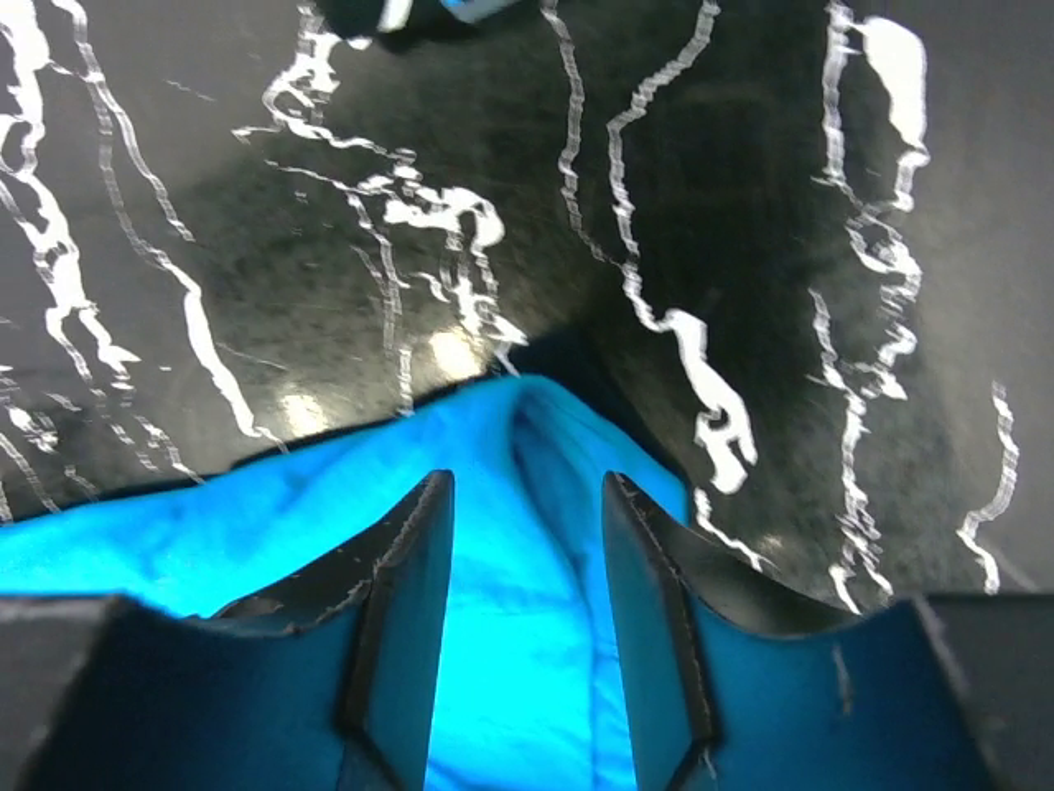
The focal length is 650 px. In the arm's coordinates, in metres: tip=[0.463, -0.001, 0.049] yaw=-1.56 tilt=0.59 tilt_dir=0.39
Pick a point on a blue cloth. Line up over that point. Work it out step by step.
Blue cloth: at (529, 696)
Going straight down, the gripper lands at: (554, 436)
Gap right in the picture ≈ -0.007 m
Gap up in the picture ≈ -0.090 m
Picture right, in the arm's axes = (cos(yaw), sin(yaw)) = (cos(-1.56), sin(-1.56)) = (0.011, -1.000)
Picture up, in the arm's axes = (-sin(yaw), cos(yaw)) = (1.000, 0.011)
Move = gap right * picture right + gap up * picture up = -0.007 * (0.011, -1.000) + (-0.090) * (1.000, 0.011) = (-0.090, 0.006) m
Goal = tip + move = (0.463, -0.001) + (-0.090, 0.006) = (0.373, 0.005) m
Length of the move = sqrt((-0.090)^2 + 0.006^2) = 0.090 m
Lined up already (within 0.02 m)? 0.090 >= 0.02, so no
